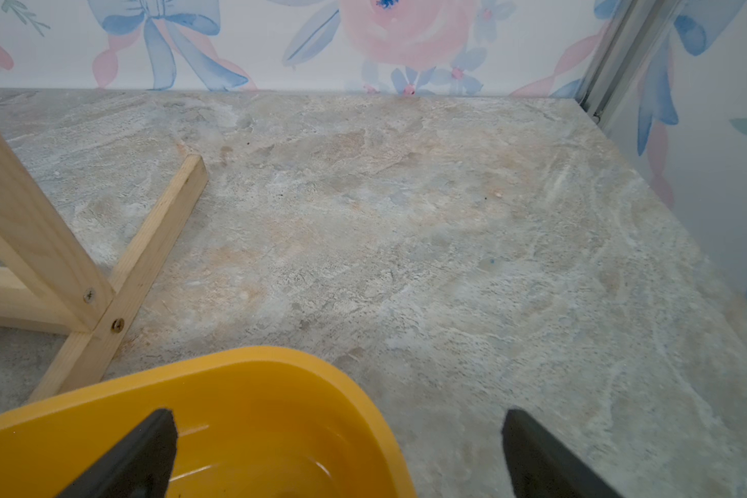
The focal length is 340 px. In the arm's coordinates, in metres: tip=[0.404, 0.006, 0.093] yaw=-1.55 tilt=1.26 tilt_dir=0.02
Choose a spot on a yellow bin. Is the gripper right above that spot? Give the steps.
Yellow bin: at (288, 450)
Spot straight below the gripper: (344, 484)
Error right in the image ≈ -0.026 m
Error up in the image ≈ 0.014 m
Image right, in the arm's axes = (cos(yaw), sin(yaw)) = (cos(-1.55), sin(-1.55)) = (0.021, -1.000)
Image up, in the arm's axes = (-sin(yaw), cos(yaw)) = (1.000, 0.021)
Move = error right · image right + error up · image up = -0.026 · (0.021, -1.000) + 0.014 · (1.000, 0.021) = (0.013, 0.026) m
Goal = tip + move = (0.404, 0.006) + (0.013, 0.026) = (0.417, 0.032) m
Length of the move = √(0.013² + 0.026²) = 0.029 m
Lined up (within 0.02 m)? 0.029 ≥ 0.02, so no
